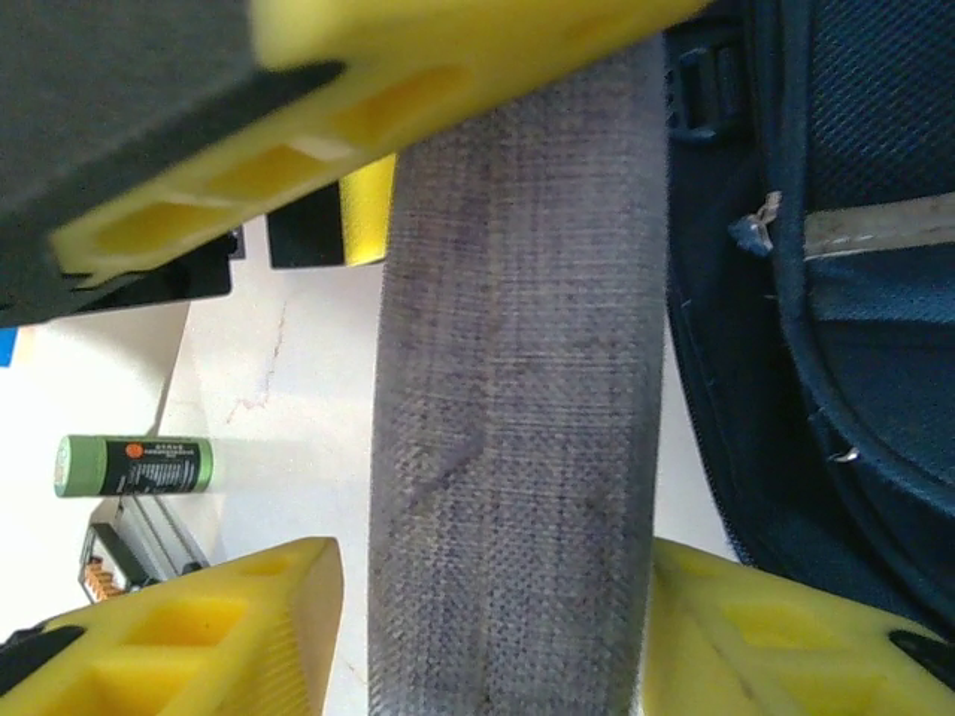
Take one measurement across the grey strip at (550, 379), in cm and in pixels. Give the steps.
True size ≈ 3.4 cm
Endpoints: (378, 372), (660, 384)
Size in the image = sqrt((660 - 378)^2 + (384 - 372)^2) = 282 px
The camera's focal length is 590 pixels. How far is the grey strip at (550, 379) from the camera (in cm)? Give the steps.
Distance from the camera = focal length * true size / size in the image = 590 * 3.4 / 282 = 7.1 cm
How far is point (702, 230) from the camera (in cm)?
16.8
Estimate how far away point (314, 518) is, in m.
0.388
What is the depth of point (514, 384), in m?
0.067
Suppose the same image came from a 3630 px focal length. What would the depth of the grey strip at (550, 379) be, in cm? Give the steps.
Distance from the camera = focal length * true size / size in the image = 3630 * 3.4 / 282 = 43.8 cm
